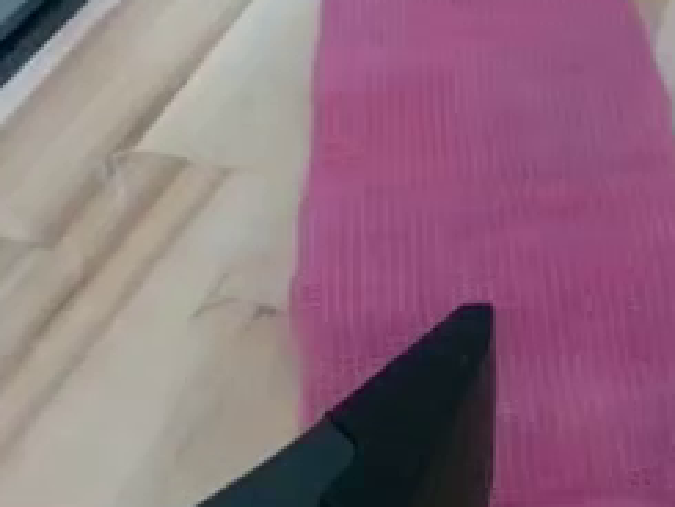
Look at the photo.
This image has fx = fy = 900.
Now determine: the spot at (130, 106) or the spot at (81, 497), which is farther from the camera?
The spot at (130, 106).

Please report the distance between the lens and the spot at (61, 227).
24.6cm.

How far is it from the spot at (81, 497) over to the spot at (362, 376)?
5.9cm.

